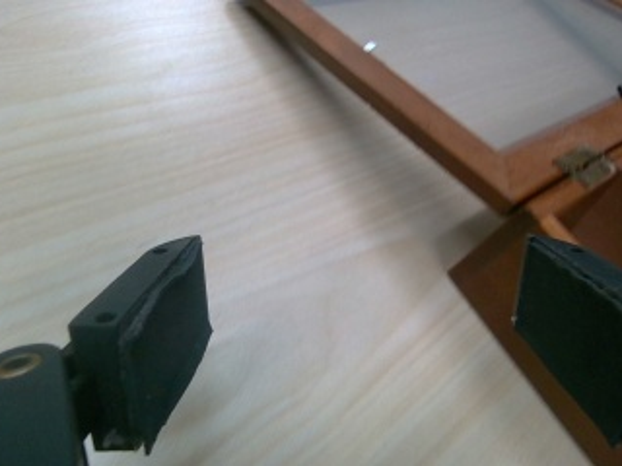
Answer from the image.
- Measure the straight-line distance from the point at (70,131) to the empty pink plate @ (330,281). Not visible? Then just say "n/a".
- n/a
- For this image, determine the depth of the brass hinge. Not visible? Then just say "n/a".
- Depth: 5.9 inches.
